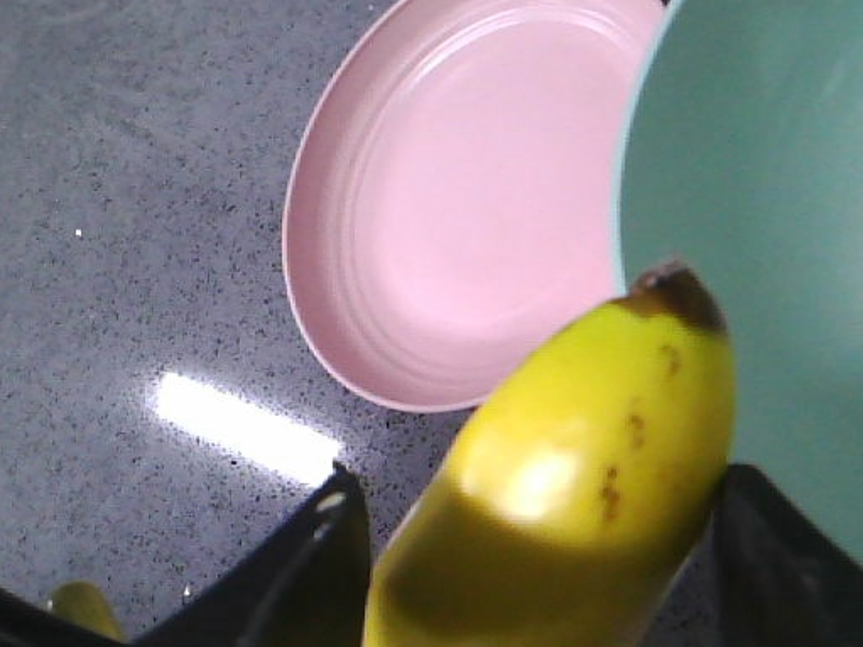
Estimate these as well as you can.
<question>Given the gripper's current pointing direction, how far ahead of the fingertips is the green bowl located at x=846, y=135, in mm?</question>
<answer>138 millimeters</answer>
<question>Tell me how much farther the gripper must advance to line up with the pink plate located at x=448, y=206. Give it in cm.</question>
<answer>25 centimeters</answer>
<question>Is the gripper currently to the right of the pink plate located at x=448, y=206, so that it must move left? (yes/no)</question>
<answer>yes</answer>
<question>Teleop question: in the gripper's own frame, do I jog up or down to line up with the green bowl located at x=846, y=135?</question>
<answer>up</answer>
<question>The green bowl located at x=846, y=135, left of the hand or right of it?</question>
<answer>right</answer>
